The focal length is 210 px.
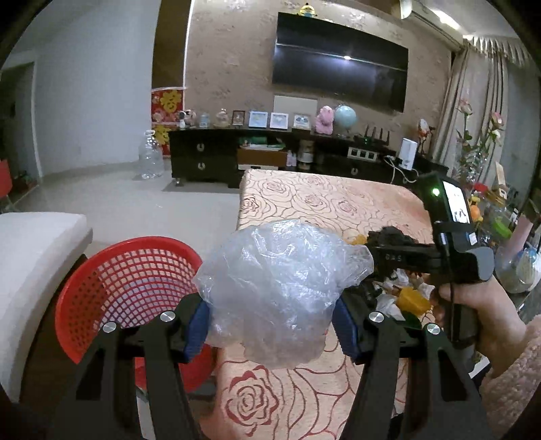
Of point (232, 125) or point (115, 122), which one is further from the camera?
point (115, 122)

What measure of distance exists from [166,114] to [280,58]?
3.580 feet

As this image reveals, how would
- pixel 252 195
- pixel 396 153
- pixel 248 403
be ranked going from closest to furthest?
pixel 248 403 < pixel 252 195 < pixel 396 153

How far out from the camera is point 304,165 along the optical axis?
163.2 cm

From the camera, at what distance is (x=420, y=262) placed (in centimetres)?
16.0

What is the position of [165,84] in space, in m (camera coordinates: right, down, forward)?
(-0.927, -1.248, 1.370)

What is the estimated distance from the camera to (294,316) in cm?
8.8

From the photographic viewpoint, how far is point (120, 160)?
68.99 inches

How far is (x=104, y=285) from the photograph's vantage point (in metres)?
0.233

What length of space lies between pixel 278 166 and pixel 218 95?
84.7cm

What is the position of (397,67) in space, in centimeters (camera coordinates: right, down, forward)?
(114.5, -142.9, 121.9)

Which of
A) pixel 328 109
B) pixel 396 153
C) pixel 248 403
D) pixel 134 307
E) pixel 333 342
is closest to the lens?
pixel 248 403

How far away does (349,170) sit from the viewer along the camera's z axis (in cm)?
139.1

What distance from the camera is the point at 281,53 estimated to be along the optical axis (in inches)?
48.00

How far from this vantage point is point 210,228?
1.088m

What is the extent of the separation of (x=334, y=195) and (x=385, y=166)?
110.4 centimetres

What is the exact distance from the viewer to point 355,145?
1.337 meters

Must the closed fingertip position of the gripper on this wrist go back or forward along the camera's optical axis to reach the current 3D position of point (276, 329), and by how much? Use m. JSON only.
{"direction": "back", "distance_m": 0.042}

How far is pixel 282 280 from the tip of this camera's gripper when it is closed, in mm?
45

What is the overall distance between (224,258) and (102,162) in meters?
2.610

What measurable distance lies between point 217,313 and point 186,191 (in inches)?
59.11

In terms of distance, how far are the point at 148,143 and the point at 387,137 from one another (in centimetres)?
200.2

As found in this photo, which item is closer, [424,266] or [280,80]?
[424,266]

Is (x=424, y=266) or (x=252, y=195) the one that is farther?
(x=252, y=195)

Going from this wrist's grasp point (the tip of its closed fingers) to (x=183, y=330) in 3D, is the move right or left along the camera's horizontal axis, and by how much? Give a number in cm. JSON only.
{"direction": "left", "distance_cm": 3.4}

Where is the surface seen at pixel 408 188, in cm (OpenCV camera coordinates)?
(115.0, -30.6, 144.9)

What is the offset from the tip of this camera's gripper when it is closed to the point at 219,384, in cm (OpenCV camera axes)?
(-5.4, 13.3, 3.9)
